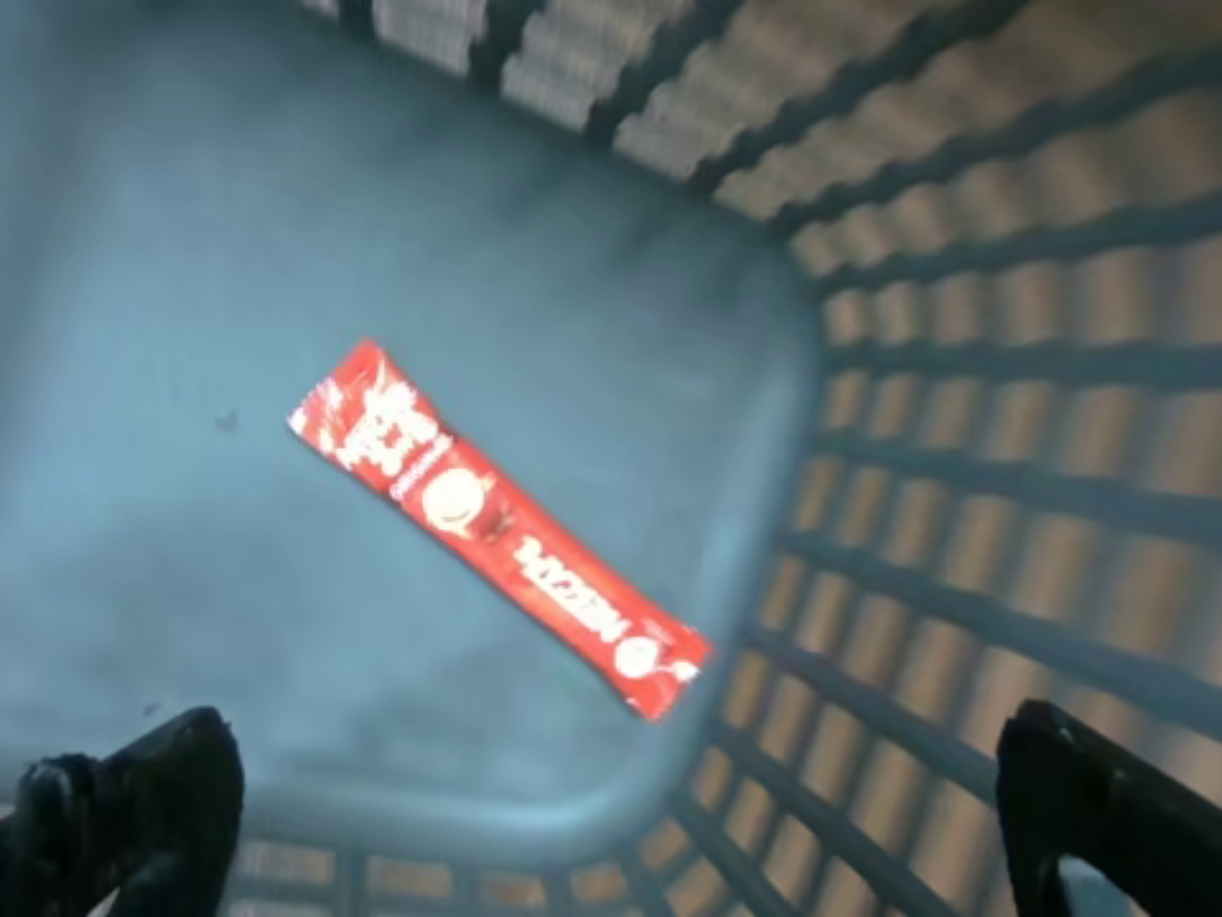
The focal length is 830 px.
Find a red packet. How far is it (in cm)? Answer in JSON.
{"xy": [370, 421], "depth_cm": 25.1}
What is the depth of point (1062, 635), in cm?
18.9
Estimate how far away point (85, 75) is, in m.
0.22
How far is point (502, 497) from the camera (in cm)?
26.6
